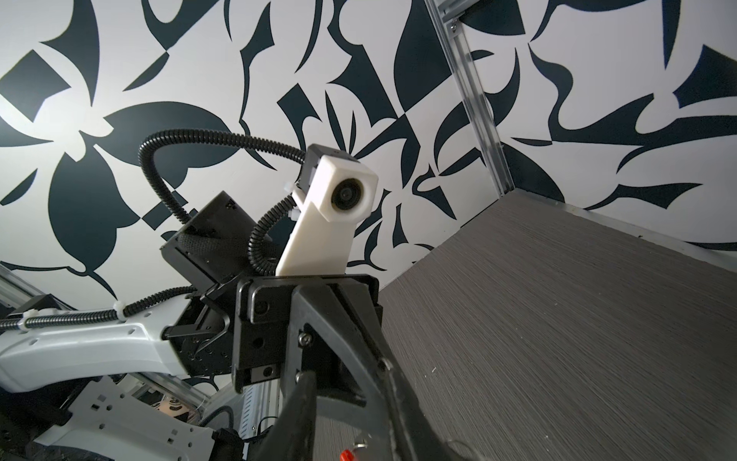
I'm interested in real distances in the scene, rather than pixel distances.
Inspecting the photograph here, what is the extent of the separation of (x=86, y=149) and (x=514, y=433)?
0.82 metres

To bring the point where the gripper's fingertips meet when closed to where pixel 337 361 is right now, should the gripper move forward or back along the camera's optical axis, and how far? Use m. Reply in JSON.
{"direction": "forward", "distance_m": 0.059}

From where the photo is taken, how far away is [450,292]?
0.53 meters

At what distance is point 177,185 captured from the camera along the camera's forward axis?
542 millimetres

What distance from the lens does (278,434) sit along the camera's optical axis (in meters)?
0.06

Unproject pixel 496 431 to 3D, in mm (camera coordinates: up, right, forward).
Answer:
(-242, 189, 334)

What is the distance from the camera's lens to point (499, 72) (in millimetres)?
501

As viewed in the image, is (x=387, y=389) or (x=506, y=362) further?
(x=506, y=362)

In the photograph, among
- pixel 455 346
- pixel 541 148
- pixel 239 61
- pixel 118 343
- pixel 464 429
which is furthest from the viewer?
pixel 541 148

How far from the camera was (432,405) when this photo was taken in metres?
0.40

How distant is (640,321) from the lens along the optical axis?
0.33 meters

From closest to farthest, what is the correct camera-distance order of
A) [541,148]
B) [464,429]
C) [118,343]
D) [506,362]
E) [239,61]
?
[118,343] < [464,429] < [506,362] < [239,61] < [541,148]

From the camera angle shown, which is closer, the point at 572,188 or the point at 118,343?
the point at 118,343

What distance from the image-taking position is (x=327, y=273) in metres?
0.18

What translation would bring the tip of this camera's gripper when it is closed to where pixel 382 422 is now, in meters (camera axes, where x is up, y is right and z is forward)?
(-0.022, 0.013, 0.010)

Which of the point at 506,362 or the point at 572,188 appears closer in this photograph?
the point at 506,362

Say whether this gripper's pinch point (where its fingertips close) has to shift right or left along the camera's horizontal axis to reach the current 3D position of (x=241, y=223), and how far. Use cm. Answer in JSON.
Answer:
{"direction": "left", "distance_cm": 9.1}

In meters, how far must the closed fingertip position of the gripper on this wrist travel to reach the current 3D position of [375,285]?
0.11

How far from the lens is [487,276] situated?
0.51m

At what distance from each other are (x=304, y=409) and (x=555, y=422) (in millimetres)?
386

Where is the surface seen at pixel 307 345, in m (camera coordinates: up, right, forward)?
(-0.058, -0.025, 0.143)

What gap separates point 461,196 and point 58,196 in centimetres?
89.1

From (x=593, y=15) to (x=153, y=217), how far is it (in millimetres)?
797

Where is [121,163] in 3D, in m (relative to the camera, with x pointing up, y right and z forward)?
(0.130, -0.454, 0.506)

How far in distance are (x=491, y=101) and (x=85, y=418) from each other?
83.1 cm

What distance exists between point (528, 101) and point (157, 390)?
3.531 feet

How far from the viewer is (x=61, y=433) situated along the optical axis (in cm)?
28.5
